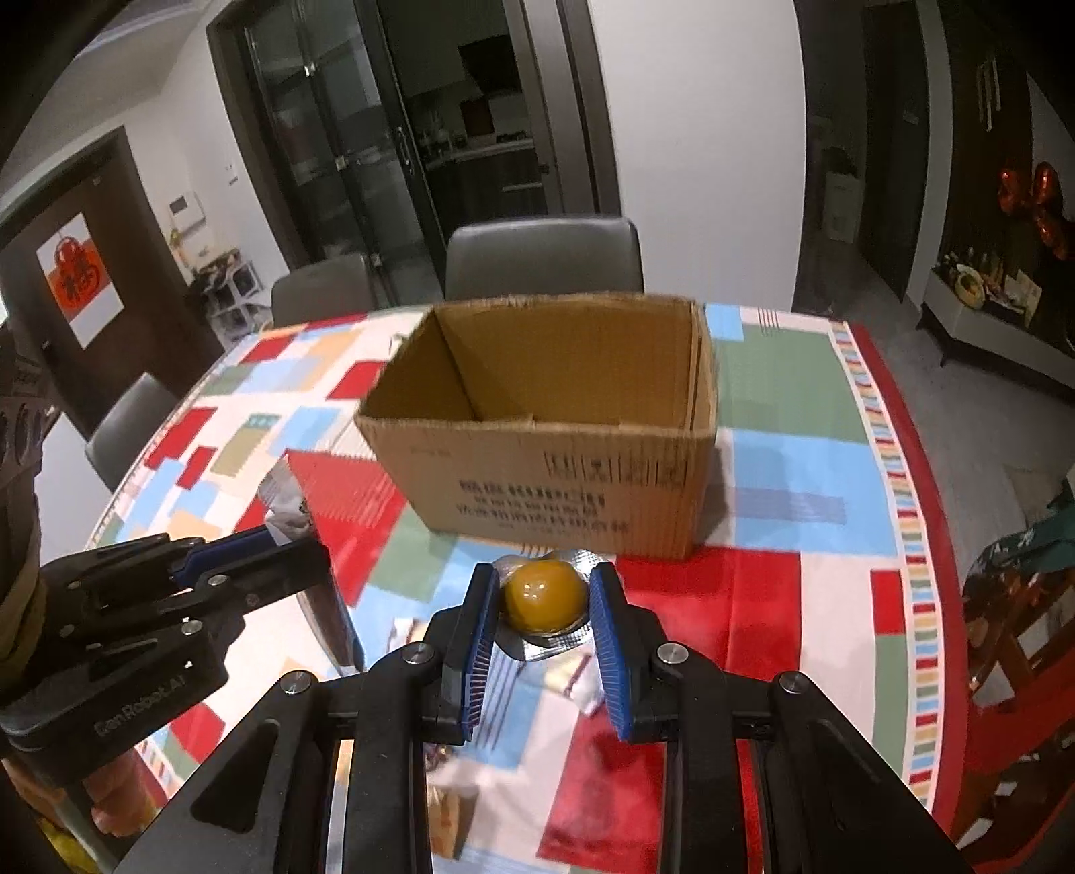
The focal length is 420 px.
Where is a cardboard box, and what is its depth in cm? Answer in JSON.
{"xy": [535, 408], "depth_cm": 41.3}
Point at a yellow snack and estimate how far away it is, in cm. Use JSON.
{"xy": [543, 593], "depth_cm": 11.2}
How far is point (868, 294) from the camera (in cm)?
179.7
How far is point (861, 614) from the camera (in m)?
0.243
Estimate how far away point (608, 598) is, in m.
0.100
